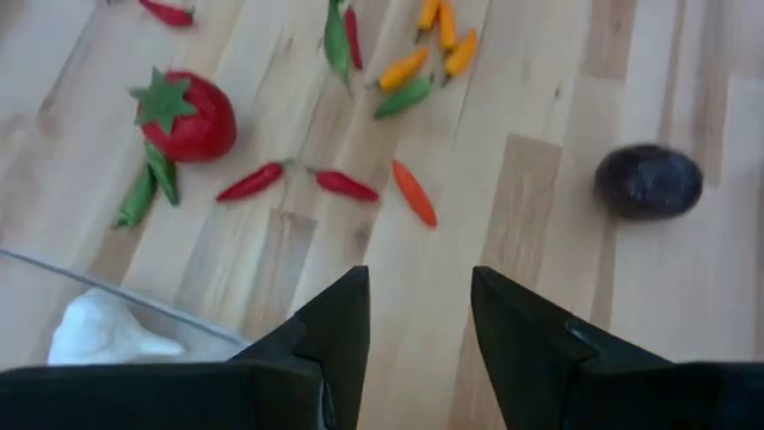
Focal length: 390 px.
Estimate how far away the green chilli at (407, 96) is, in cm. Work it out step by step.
True span ≈ 6.3 cm
Edges: (376, 118), (434, 78)
Apparent span = √((434 − 376)² + (118 − 78)²) = 70 px
Depth = focal length × true span ÷ apparent span = 390 × 6.3 ÷ 70 = 35.1 cm
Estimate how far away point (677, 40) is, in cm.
34.8
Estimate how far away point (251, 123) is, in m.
0.327
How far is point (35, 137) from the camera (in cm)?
32.4
